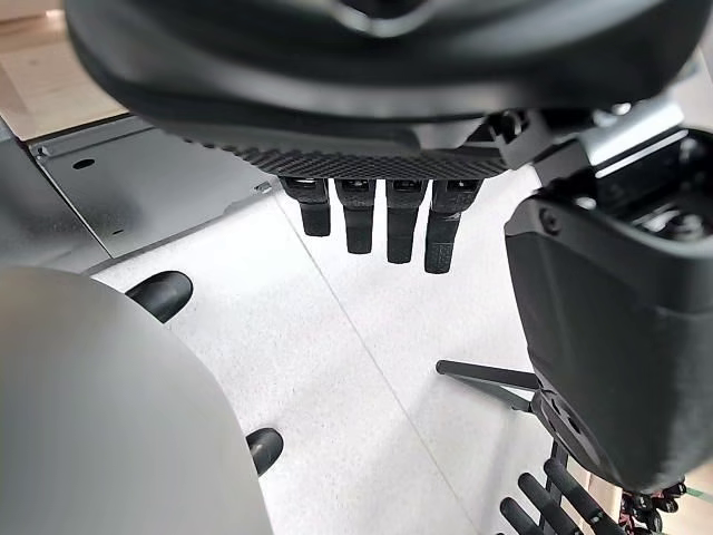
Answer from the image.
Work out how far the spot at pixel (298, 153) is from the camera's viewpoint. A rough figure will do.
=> 3 inches
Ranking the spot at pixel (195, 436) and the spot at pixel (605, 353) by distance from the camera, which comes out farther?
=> the spot at pixel (195, 436)
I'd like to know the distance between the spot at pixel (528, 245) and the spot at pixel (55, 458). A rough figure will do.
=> 6 inches
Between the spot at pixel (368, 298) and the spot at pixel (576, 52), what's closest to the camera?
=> the spot at pixel (576, 52)
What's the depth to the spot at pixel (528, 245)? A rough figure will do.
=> 4 inches
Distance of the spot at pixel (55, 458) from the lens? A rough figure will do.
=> 4 inches
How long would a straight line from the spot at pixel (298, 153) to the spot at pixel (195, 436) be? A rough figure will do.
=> 5 inches
